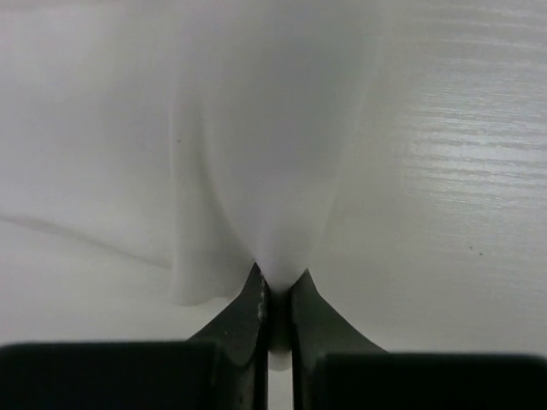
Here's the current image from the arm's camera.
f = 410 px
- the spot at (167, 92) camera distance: 16.1 cm.
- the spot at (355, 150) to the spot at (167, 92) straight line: 7.7 cm.
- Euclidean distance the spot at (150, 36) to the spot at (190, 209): 6.9 cm.
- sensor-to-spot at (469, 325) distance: 17.2 cm.
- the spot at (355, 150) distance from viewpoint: 15.5 cm.
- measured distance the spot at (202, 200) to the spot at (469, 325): 12.8 cm.
